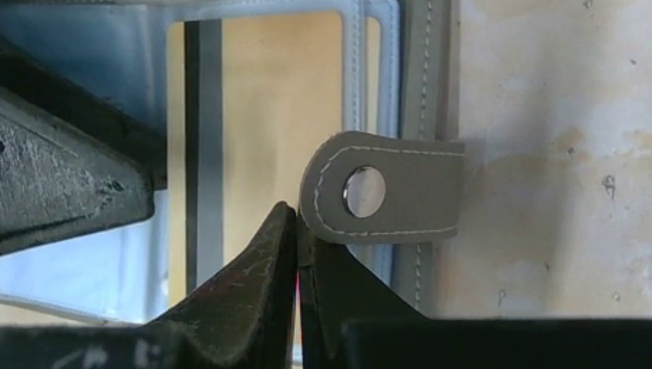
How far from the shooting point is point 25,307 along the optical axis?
8.39 inches

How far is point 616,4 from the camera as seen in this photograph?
13.1 centimetres

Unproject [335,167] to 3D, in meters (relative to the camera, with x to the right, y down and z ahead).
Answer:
(0.002, -0.004, 0.122)

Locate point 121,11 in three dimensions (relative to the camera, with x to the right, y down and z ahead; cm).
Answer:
(-6.3, -5.3, 18.3)

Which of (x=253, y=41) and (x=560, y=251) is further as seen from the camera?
(x=253, y=41)

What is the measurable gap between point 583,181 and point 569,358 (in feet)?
0.371

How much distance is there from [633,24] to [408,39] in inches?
1.96

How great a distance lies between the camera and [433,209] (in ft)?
0.455

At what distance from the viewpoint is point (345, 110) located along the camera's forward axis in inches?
6.00

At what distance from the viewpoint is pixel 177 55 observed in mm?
170

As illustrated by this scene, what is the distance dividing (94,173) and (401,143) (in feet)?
0.229

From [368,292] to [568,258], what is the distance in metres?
0.069

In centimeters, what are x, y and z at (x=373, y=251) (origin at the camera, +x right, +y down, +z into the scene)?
(1.2, 1.6, 15.3)

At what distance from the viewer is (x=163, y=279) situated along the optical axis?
186 millimetres

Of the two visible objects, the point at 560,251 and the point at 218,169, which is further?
the point at 218,169

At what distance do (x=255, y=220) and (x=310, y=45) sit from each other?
49mm

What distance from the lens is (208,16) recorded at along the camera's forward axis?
0.551 feet

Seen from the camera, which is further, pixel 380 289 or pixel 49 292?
pixel 49 292

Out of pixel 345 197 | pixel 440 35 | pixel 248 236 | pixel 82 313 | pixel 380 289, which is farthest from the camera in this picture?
pixel 82 313

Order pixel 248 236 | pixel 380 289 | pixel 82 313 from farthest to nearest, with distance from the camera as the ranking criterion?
pixel 82 313 > pixel 248 236 > pixel 380 289

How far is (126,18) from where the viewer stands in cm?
18.2

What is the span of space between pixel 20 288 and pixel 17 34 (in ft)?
0.288

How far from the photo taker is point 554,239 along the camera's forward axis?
0.141m
